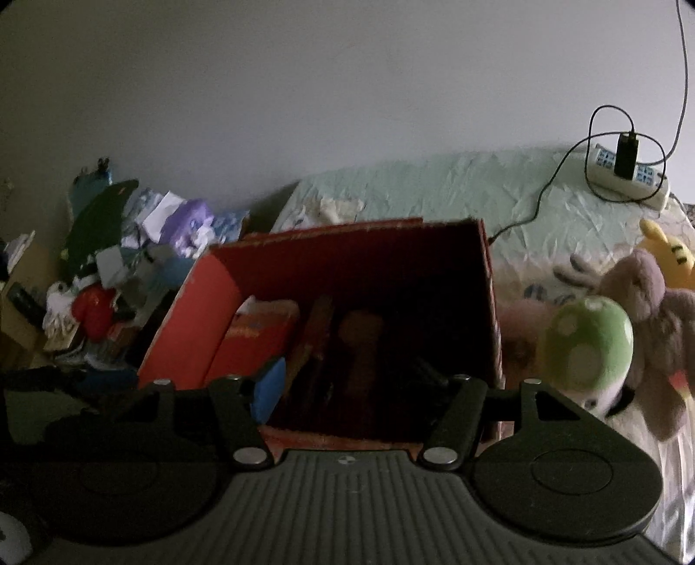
depth of the green sheet at (435, 187)
I need it in cm. No need to be exact. -> 54 centimeters
Depth estimate for the green mushroom plush at (587, 348), please. I need it in cm. No need to be exact. -> 16 centimeters
Camera distance of the point at (259, 112)? I need it in cm. No need to be exact. -> 59 centimeters
When you look at this picture and think about how far things are from the camera, which would you say is nearer, the point at (219, 323) or the point at (244, 33)? -> The point at (219, 323)
need distance the point at (444, 25) to the green mushroom plush at (587, 348)
I need it in cm. No need to be exact. -> 53 centimeters
Estimate how far from the lens the point at (428, 159) is. I need it in cm. No need to be exact. -> 61 centimeters
Work out how far the point at (160, 209) is from the camera's viewpoint. I need it in cm. No need to be exact. -> 63 centimeters
How far into the scene is the point at (444, 25), counting from the camera? I need it in cm. No need to be exact. -> 40 centimeters
